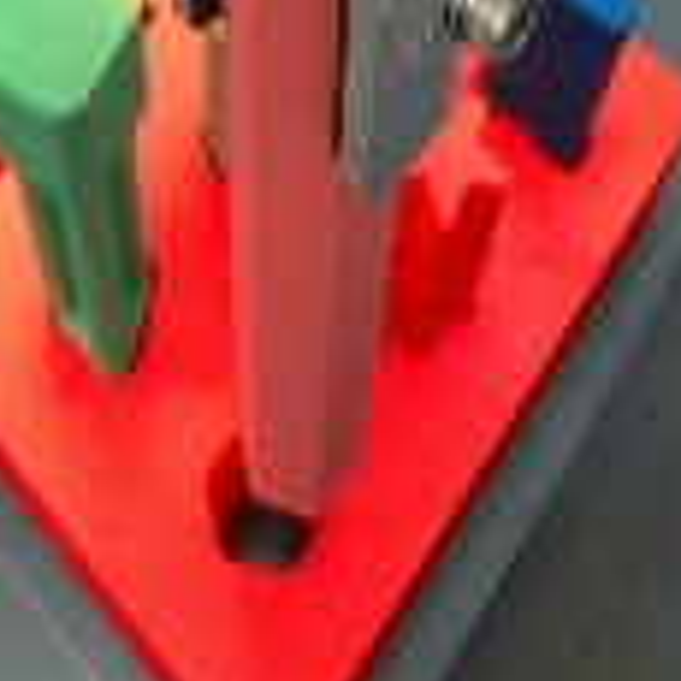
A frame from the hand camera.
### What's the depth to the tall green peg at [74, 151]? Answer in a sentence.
The tall green peg at [74, 151] appears at a camera distance of 191 millimetres.

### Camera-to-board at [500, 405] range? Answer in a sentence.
The board at [500, 405] sits 280 millimetres from the camera.

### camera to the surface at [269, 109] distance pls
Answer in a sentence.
Measured from the camera, the surface at [269, 109] is 147 millimetres away.

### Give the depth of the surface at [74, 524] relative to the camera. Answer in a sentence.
The z-distance from the camera to the surface at [74, 524] is 256 millimetres.

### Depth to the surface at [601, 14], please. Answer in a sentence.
The distance from the camera to the surface at [601, 14] is 272 millimetres.

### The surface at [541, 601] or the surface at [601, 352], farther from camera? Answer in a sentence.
Between the surface at [601, 352] and the surface at [541, 601], the one that lies farther from the camera is the surface at [601, 352].

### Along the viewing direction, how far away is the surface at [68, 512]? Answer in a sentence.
The surface at [68, 512] sits 257 millimetres from the camera.

